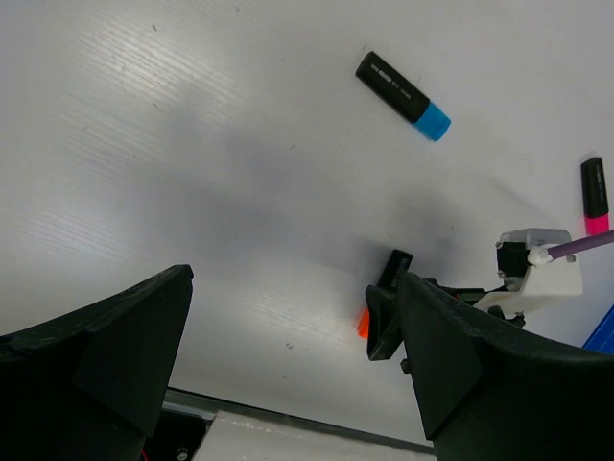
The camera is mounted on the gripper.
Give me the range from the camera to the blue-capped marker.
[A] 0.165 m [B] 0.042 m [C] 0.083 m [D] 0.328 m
D
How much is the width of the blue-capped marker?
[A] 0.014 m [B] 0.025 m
B
